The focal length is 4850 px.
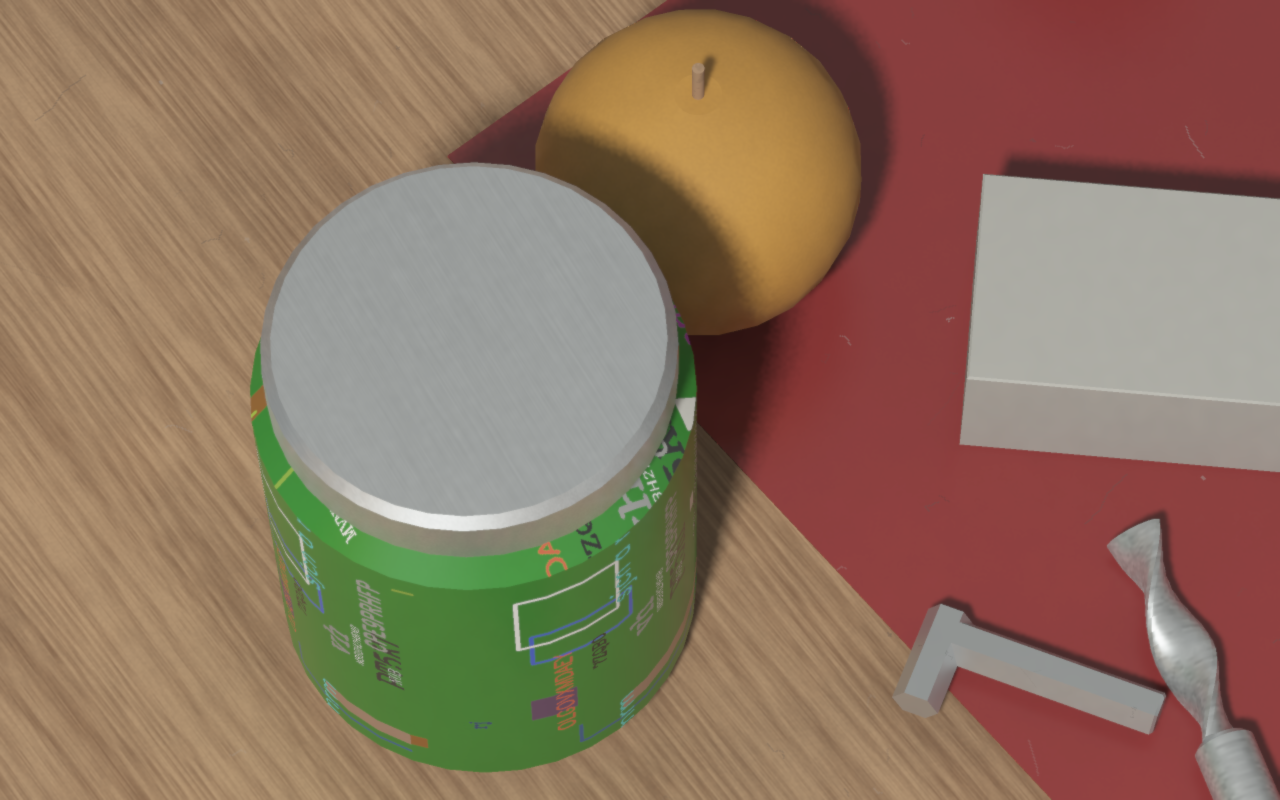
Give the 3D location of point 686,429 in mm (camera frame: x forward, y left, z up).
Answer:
(915, -9, -6)

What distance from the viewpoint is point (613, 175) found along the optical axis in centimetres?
98.2

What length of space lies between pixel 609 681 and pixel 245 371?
121 millimetres

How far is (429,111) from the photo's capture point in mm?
1056

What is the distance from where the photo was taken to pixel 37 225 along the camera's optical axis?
3.424 feet

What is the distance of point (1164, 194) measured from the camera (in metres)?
1.01

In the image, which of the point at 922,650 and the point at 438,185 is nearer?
the point at 438,185

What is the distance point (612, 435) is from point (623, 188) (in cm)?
10.2

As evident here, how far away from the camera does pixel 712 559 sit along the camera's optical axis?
3.298 ft

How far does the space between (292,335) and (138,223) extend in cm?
14.9

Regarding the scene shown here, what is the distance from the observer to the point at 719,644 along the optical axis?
3.268 ft

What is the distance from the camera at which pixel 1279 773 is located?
38.62 inches

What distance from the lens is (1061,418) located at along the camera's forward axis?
1.00 metres

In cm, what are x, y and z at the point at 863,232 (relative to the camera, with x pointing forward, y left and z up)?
(104.0, -4.8, 3.6)

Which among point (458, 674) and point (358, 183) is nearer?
point (458, 674)

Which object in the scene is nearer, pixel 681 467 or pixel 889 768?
pixel 681 467

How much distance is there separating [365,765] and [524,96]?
6.35 inches
